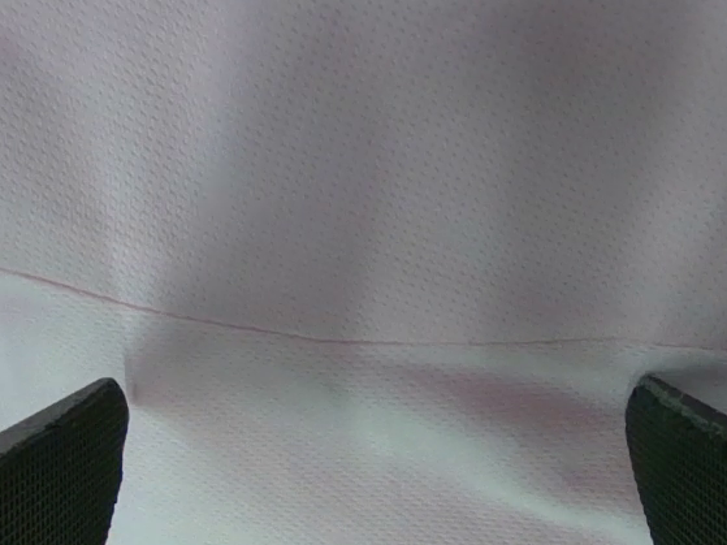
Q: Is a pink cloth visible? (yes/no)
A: Yes
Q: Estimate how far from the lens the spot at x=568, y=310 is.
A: 14.5 cm
